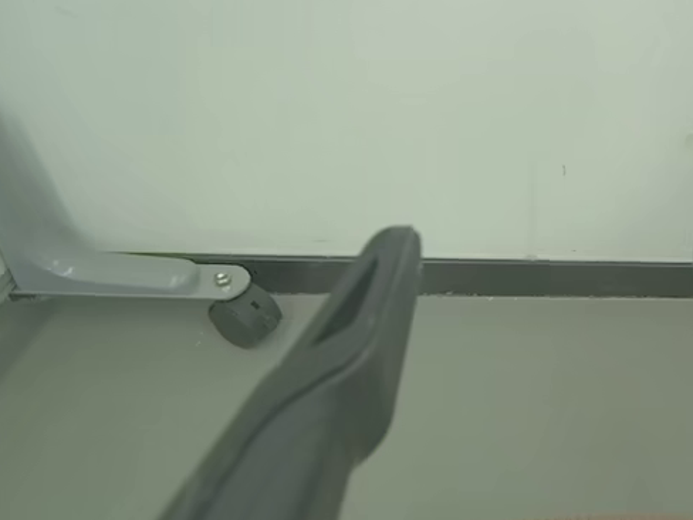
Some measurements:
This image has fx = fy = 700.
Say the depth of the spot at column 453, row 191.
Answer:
0.687 m
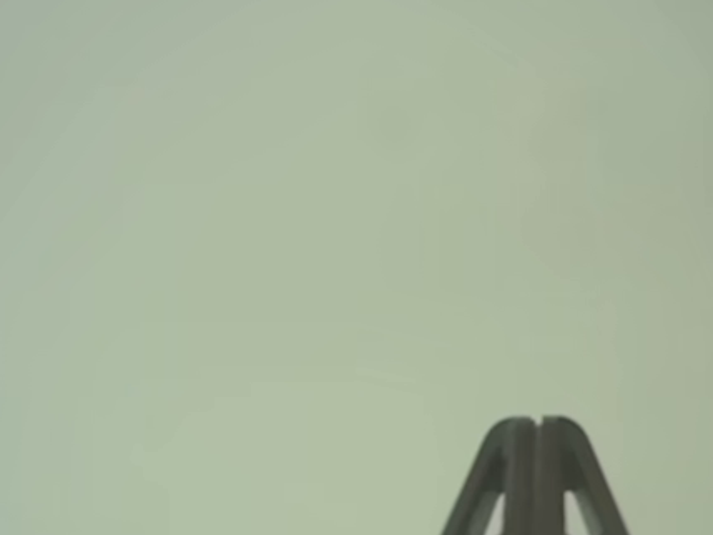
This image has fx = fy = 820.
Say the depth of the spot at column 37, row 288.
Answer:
0.648 m
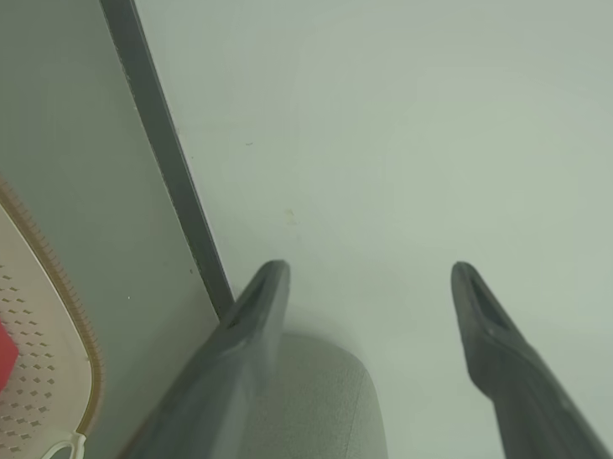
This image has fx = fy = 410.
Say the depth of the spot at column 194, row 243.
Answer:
0.788 m
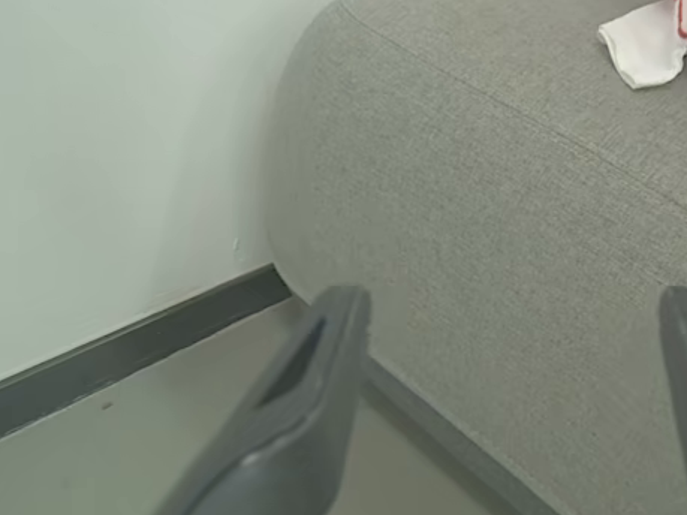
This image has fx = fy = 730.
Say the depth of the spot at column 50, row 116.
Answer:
0.516 m
